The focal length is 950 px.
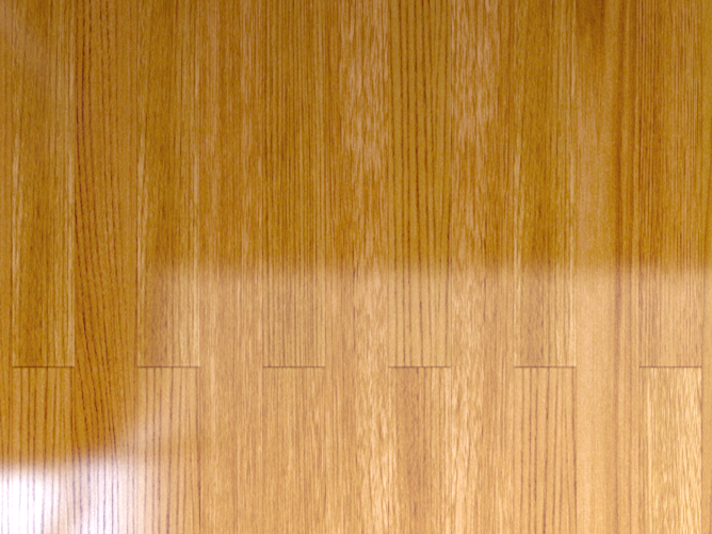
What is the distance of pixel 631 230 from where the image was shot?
1.27 ft

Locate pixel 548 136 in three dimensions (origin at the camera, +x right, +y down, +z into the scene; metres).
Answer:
(0.08, -0.05, 0.39)

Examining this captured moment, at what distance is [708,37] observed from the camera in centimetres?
38

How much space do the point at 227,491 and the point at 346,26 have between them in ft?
0.66

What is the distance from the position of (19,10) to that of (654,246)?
28 cm

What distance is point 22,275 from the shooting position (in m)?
0.40

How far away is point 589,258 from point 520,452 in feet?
0.28

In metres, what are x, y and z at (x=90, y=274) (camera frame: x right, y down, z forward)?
(-0.11, 0.00, 0.40)

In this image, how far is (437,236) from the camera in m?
0.39

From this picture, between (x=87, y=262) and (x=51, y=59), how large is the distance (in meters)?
0.09

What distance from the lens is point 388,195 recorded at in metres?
0.39

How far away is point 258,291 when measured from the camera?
1.30 ft

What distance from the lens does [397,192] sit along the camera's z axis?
0.39m

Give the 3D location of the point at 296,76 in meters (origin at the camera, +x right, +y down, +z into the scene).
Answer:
(-0.02, -0.08, 0.39)

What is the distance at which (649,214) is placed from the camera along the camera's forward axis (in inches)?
15.2

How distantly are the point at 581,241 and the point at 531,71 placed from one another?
0.07 metres

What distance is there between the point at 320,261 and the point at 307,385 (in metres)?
0.05

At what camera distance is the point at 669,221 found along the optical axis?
385 millimetres
